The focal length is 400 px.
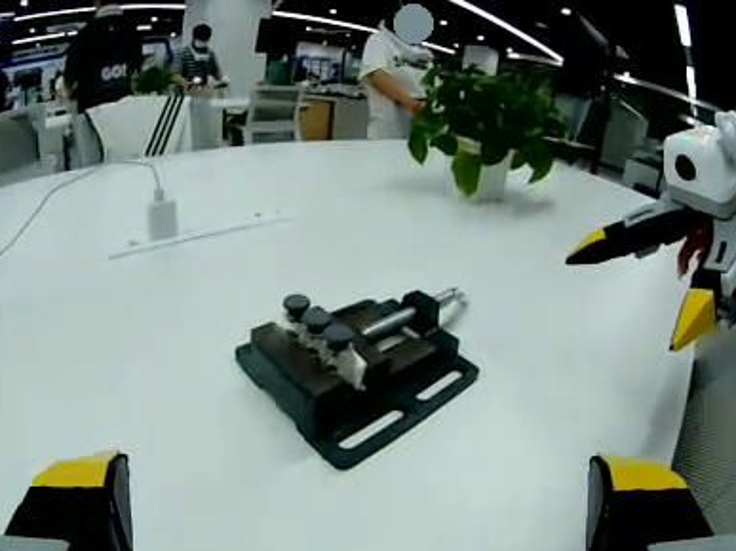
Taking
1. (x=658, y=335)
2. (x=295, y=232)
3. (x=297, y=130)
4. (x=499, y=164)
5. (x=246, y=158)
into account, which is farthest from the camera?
(x=297, y=130)

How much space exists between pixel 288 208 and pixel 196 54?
165.08 inches

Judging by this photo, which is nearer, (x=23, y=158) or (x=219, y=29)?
(x=23, y=158)

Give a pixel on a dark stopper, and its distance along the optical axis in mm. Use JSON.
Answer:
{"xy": [316, 320], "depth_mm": 253}

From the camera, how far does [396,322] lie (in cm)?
30.9

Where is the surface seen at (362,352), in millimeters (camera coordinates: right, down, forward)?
(-4, 50, 259)

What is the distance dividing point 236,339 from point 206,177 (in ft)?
1.859

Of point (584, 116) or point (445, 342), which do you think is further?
point (584, 116)

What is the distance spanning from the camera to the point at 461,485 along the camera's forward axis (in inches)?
8.61

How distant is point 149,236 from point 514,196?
798mm

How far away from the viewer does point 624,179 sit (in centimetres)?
417.5

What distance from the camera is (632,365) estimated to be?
1.141 feet

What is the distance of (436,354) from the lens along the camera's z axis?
30.2 centimetres

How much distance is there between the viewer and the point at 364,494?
207 millimetres

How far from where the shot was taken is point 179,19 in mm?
4575

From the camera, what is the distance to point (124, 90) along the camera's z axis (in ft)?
6.248

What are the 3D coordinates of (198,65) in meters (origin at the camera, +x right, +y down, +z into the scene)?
(-1.813, -2.313, 3.686)

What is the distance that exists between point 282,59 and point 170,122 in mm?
3754
